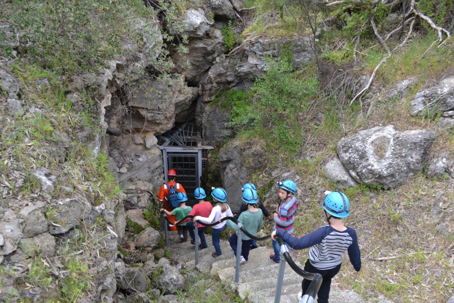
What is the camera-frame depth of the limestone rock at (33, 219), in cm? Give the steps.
Edge pixels: (32, 203), (37, 234)
Physical size across the line of sight ≈ 32.0 cm
Size in the image = sqrt((37 - 32)^2 + (234 - 203)^2) = 31 px
Focal length ≈ 290 px
Depth = focal length * physical size / size in the image = 290 * 32.0 / 31 = 299.4 cm
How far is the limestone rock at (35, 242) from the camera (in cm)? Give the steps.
Edge pixels: (19, 244), (55, 244)
Physical size across the line of sight ≈ 36.2 cm
Size in the image = 55 - 19 = 36 px
Depth = focal length * physical size / size in the image = 290 * 36.2 / 36 = 291.6 cm
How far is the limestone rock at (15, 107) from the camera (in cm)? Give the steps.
Edge pixels: (15, 99), (15, 115)
Physical size across the line of sight ≈ 22.2 cm
Size in the image = 115 - 99 = 16 px
Depth = focal length * physical size / size in the image = 290 * 22.2 / 16 = 402.4 cm
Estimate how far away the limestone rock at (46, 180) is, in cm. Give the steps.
Edge pixels: (45, 168), (45, 192)
Physical size across the line of sight ≈ 28.2 cm
Size in the image = 192 - 168 = 24 px
Depth = focal length * physical size / size in the image = 290 * 28.2 / 24 = 340.8 cm
